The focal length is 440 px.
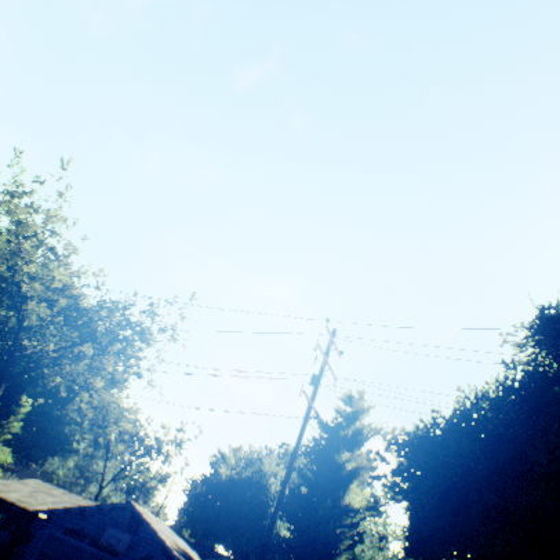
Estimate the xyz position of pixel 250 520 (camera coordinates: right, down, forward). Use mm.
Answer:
(-3638, 29476, 52710)

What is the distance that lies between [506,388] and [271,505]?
40138 mm

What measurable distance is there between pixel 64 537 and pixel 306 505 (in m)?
22.5

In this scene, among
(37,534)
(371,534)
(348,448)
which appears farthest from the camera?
(371,534)

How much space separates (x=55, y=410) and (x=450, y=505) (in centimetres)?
6224

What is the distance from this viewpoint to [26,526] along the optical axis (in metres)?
30.3

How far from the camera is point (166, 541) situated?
22995 millimetres

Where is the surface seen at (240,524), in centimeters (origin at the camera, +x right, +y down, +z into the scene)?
(-474, 2951, 5185)

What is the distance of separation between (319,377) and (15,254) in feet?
112

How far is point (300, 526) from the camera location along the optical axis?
3720 centimetres

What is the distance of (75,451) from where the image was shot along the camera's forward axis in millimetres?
70999

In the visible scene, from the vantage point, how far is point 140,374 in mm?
43744

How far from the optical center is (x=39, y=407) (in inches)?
2595

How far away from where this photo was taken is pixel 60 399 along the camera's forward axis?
2625 inches

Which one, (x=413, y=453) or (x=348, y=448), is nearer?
(x=413, y=453)

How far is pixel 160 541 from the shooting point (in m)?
23.6

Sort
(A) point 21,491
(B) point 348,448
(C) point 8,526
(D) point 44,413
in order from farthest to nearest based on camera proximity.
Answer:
1. (D) point 44,413
2. (B) point 348,448
3. (A) point 21,491
4. (C) point 8,526

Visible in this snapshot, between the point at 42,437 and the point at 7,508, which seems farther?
the point at 42,437

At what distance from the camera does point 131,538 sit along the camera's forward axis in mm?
23616

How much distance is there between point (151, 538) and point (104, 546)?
2721 mm

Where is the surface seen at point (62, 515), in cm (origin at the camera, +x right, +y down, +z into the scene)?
(-1286, 1397, 2544)

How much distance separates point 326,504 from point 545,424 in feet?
69.3

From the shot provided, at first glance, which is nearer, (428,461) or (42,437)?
(428,461)
